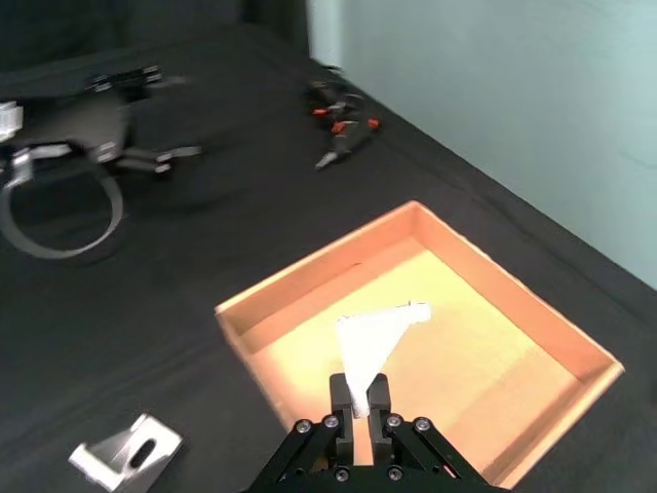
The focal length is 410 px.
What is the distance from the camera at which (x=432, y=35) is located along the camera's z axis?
0.782m

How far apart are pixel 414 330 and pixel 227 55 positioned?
54.5 centimetres

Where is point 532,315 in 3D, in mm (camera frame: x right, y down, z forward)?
(161, 54, 316)

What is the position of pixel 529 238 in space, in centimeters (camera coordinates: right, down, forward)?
(20.0, -0.8, 40.0)

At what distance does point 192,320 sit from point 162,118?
319mm

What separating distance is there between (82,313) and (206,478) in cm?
17.5

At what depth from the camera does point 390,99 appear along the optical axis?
3.175 ft

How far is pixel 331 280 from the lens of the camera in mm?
358

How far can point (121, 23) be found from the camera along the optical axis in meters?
0.734

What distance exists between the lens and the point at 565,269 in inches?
14.77

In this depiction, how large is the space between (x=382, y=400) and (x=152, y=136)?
0.469 m

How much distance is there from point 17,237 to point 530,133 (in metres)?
0.730

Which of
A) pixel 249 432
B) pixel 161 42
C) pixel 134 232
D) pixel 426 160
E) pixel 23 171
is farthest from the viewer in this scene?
pixel 161 42

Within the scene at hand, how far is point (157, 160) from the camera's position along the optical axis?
1.044 ft

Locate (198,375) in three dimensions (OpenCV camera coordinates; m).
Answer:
(-0.096, 0.096, 0.300)

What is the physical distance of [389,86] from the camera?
951mm

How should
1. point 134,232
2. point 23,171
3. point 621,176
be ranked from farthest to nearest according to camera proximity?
point 621,176 > point 134,232 > point 23,171

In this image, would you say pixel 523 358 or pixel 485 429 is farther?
pixel 523 358

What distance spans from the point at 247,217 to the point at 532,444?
0.306 metres

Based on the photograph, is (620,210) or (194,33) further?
(194,33)

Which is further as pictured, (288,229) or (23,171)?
(288,229)

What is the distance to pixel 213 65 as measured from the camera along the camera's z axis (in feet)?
2.055

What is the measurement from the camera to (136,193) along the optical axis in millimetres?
431
